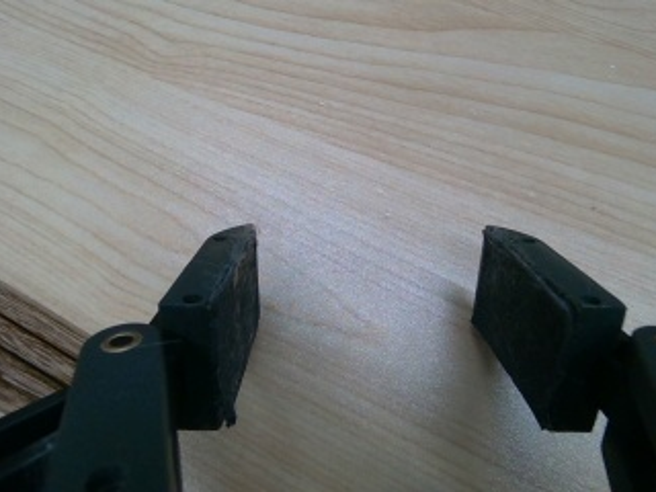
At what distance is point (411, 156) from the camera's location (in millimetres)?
132

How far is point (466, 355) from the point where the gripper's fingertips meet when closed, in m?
0.031

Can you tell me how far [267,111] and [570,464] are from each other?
0.403 ft

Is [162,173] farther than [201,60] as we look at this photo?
No

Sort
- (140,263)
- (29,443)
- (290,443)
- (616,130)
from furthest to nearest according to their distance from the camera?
(616,130)
(140,263)
(290,443)
(29,443)

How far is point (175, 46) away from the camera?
0.516 feet

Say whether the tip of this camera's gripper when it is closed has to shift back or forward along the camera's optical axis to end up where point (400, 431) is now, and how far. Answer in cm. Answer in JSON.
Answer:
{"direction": "back", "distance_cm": 1.7}

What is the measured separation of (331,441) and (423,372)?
26 millimetres

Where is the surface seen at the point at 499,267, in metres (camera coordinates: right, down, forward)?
(0.032, 0.004, 0.082)

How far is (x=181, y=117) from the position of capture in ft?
0.461

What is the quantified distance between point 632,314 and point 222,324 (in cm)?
9.9

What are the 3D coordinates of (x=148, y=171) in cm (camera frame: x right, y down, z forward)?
(-5.2, -2.2, 13.0)

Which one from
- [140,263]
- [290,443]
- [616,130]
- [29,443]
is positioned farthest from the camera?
[616,130]

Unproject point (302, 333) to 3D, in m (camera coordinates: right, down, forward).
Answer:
(-0.006, 0.021, 0.106)

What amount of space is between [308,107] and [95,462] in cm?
11.8

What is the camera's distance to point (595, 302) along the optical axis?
6.5 centimetres

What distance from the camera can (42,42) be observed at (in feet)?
0.522

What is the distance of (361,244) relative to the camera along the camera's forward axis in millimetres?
118

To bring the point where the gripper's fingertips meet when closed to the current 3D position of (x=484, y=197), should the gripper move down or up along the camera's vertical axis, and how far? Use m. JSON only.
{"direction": "up", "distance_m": 0.020}

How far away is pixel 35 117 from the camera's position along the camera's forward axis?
141 mm

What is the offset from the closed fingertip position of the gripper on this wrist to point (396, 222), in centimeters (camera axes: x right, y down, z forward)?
(0.9, -1.3, 0.9)

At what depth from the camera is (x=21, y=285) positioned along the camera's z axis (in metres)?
0.112

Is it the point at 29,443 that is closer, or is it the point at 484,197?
the point at 29,443

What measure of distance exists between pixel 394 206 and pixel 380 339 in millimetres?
38

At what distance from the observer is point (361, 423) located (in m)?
0.096

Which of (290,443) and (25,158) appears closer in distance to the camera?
(290,443)

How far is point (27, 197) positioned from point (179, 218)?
45mm
